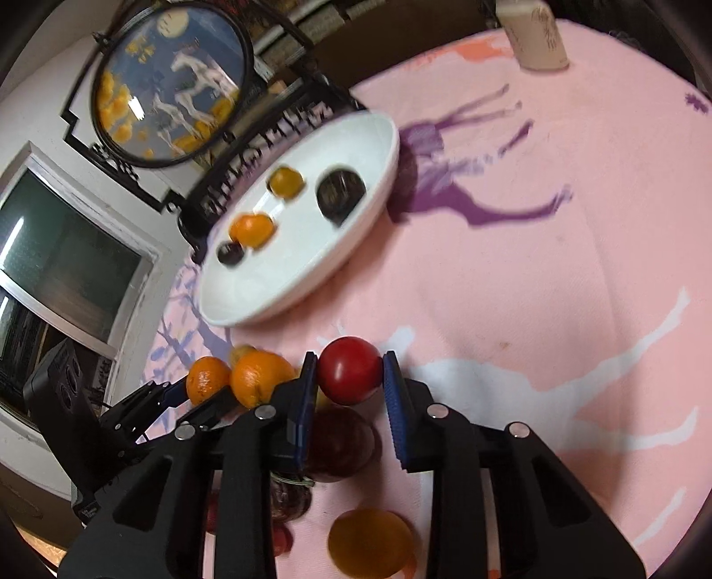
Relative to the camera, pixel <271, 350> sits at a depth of 19.8 centimeters.
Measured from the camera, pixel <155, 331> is 105.3 centimeters away.
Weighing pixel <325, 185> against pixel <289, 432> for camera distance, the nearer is pixel <289, 432>.
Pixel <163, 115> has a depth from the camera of 29.5 centimeters.
